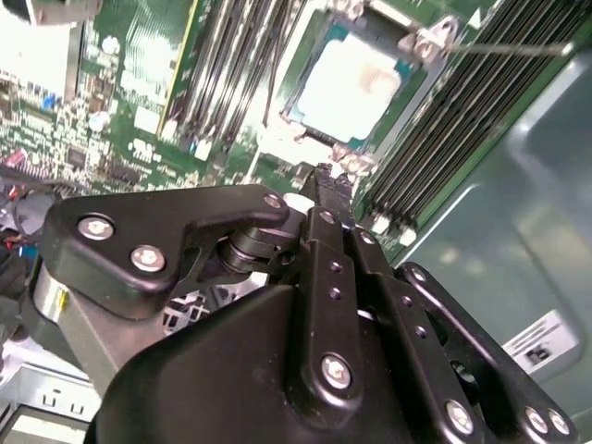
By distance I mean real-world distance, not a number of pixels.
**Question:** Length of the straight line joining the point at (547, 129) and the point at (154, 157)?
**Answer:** 0.219 m.

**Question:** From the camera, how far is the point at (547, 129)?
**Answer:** 0.183 m.

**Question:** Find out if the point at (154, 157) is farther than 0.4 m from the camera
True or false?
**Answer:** False.

